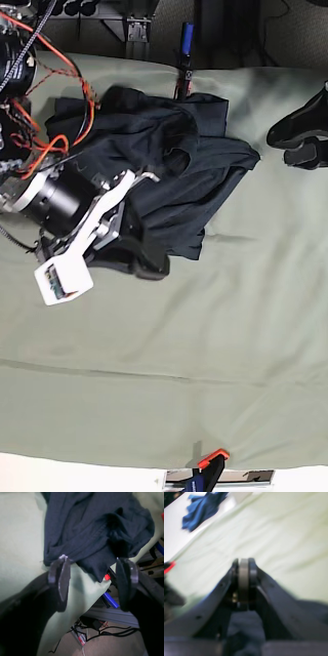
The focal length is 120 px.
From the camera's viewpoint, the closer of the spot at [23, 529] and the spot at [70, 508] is the spot at [23, 529].
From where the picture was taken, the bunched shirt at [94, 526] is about 22.2 cm away.
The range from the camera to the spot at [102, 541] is 22.6 cm.
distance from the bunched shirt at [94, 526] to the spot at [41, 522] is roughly 8.9 cm
